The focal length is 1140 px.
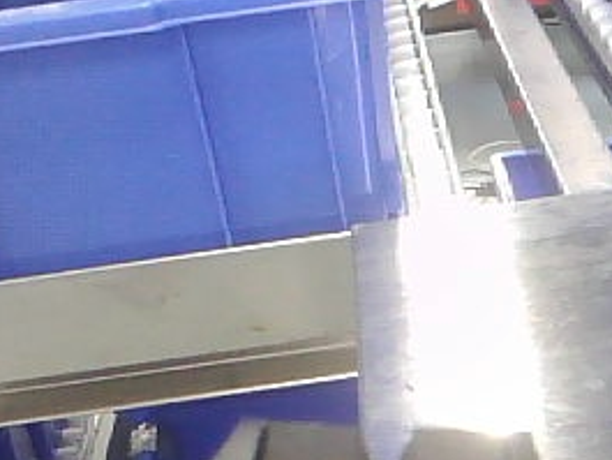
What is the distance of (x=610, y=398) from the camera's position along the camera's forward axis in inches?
16.34

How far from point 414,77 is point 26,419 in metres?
0.390

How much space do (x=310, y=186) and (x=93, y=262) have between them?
131 mm

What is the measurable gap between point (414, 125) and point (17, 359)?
321 millimetres

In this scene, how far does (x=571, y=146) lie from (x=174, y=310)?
257 millimetres

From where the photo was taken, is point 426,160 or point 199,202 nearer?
point 199,202

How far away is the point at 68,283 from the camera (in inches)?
25.17

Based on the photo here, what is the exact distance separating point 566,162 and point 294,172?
0.547ft

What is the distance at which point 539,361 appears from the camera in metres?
0.447

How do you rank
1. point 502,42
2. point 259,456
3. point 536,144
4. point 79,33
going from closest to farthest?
point 259,456 < point 79,33 < point 536,144 < point 502,42

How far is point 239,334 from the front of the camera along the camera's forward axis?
0.651 m

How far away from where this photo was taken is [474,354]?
461mm

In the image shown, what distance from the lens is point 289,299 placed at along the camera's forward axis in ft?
2.093

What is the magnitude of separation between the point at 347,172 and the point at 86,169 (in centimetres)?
14.1

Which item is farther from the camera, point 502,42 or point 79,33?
point 502,42

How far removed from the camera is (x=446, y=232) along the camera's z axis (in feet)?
1.906

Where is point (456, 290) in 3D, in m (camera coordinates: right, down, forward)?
(0.069, 0.028, 0.518)

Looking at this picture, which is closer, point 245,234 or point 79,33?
point 79,33

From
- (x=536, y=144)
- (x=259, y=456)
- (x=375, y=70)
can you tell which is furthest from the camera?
(x=536, y=144)

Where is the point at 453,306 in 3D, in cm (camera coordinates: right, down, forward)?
(6.6, 3.4, 50.4)

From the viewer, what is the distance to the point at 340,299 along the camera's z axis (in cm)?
63.7

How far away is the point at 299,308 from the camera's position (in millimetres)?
640

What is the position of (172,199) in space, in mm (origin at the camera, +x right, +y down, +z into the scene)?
(-73, -16, 627)
